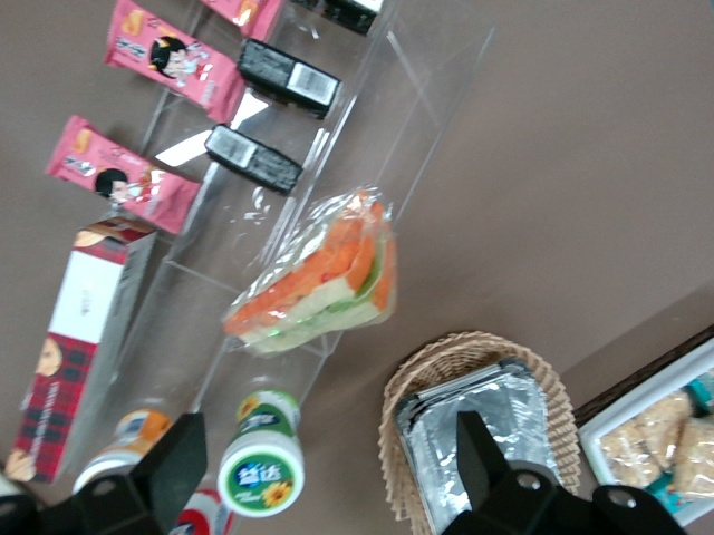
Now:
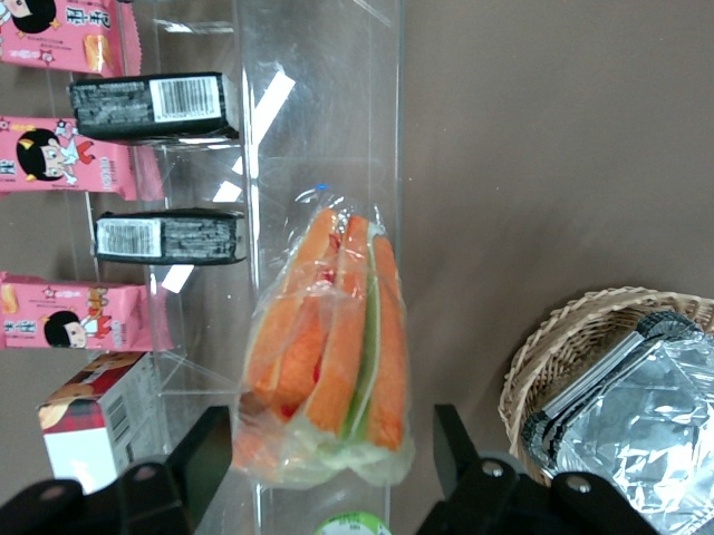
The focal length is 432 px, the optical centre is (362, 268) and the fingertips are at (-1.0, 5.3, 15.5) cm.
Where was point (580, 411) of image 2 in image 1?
[442, 401]
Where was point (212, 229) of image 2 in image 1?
[286, 167]
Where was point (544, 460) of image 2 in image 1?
[405, 425]
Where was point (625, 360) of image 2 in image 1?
[482, 380]
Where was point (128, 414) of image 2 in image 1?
[132, 267]
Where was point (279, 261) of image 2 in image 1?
[316, 212]
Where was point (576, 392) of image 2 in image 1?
[444, 389]
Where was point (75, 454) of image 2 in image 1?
[89, 274]
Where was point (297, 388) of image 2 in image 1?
[343, 265]
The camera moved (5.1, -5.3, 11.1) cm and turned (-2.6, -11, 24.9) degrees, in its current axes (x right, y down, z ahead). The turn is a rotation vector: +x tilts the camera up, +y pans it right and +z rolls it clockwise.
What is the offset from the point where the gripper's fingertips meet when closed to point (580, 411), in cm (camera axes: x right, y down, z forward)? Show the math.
Same point in image 1: (442, 401)
Lens distortion: small
Corrected for the turn = (442, 401) rotated by (2.6, 11, -24.9) degrees = (577, 322)
Shift in y = 322 - 411 = -89 px
Pixels from centre = 322 - 268 = 54 px
Depth = (focal length * move down - pixels from centre * move ahead) / shift = (432 * (-5.3) - 54 * 11.1) / (-89) = (-2289.6 - 599.4) / (-89) = -2889 / (-89) = 32.5 cm
Right of the camera: about 16.7 cm
Down from the camera: about 11.0 cm
Offset = (right, down, depth) - fingertips = (16.7, 11.0, 32.5) - (-1.0, 5.3, 15.5) = (17.7, 5.7, 17.0) cm
Between the fingers? no
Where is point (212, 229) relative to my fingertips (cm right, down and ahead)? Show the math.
Same point in image 1: (286, 167)
Lens distortion: small
Corrected for the turn = (286, 167) rotated by (2.6, 11, -24.9) degrees = (328, 173)
Shift in x = 328 - 212 = 116 px
Pixels from centre = 328 - 362 = -34 px
Depth = (focal length * move right - pixels from centre * move ahead) / shift = (432 * 5.1 - (-34) * 11.1) / 116 = (2203.2 - (-377.4)) / 116 = 2580.6 / 116 = 22.2 cm
Right of the camera = (x - centre x) * depth / focal length = (212 - 362) * 22.2 / 432 = -7.7 cm
Down from the camera = (y - centre y) * depth / focal length = (229 - 268) * 22.2 / 432 = -2.0 cm
Offset = (right, down, depth) - fingertips = (-7.7, -2.0, 22.2) - (-1.0, 5.3, 15.5) = (-6.7, -7.3, 6.7) cm
Between the fingers? no
